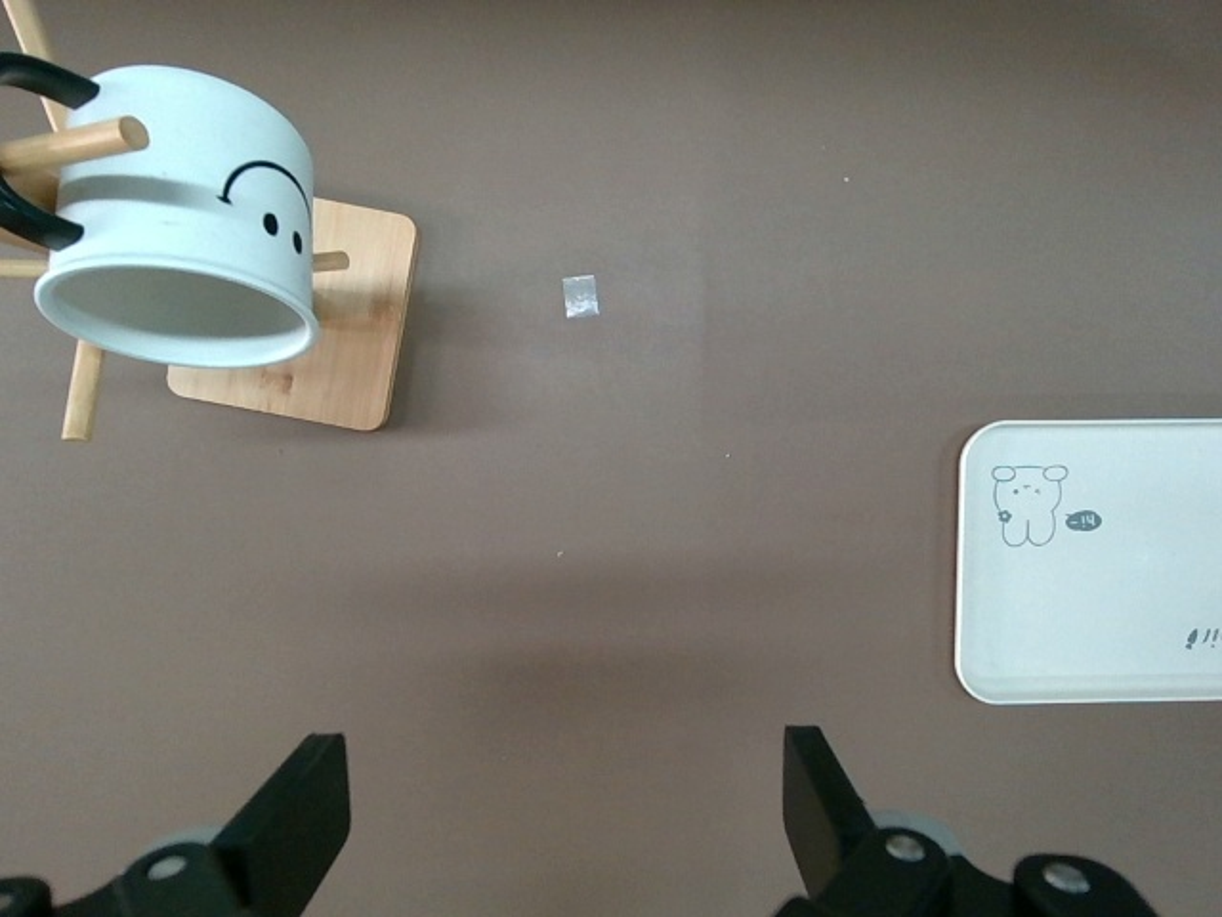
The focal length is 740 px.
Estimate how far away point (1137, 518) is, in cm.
56.9
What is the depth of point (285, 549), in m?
0.557
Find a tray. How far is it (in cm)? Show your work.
Position in the image: (1089, 597)
Opposite edges: (1088, 423), (1088, 700)
Size in the image = 700 - 423 = 277 px
True size ~ 21.7 cm
Distance from the camera = focal length * true size / size in the image = 740 * 21.7 / 277 = 58.0 cm
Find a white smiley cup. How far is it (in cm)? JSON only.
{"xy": [180, 239], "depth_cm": 25.6}
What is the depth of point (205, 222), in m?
0.262
